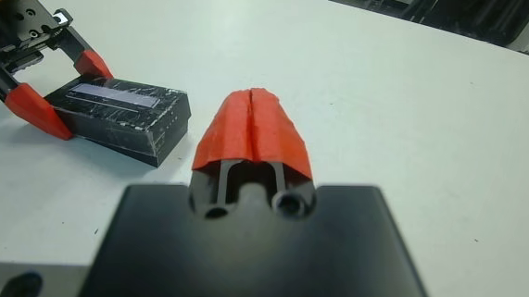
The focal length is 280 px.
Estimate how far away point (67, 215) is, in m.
0.180
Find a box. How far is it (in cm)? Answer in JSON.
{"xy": [137, 119], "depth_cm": 20.4}
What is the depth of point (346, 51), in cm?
43.3
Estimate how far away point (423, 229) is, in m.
0.212
